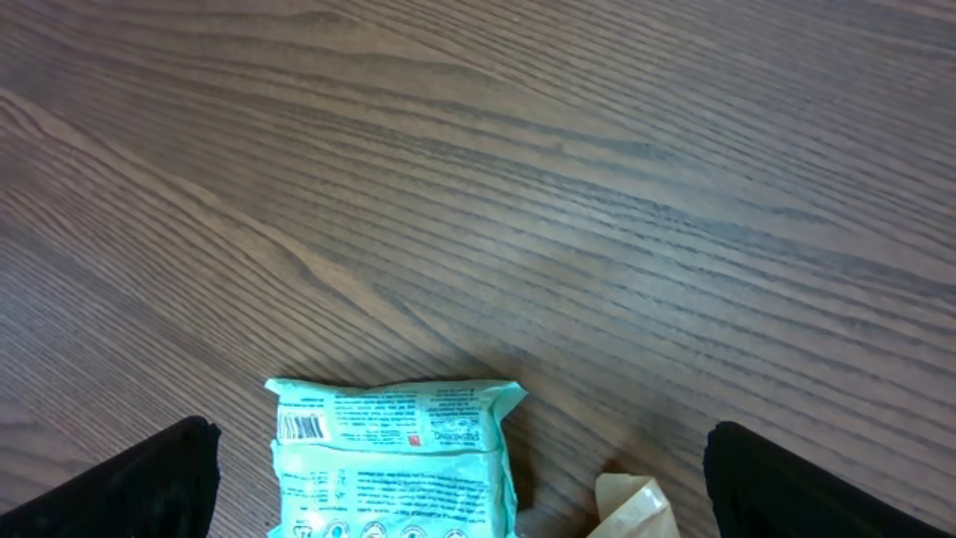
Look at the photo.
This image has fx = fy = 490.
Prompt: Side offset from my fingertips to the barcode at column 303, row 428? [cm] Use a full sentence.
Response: Lining my fingers up with the barcode at column 303, row 428 takes a sideways move of 8 cm left.

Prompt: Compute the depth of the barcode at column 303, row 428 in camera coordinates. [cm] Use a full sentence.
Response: The camera's distance to the barcode at column 303, row 428 comes out to 23 cm.

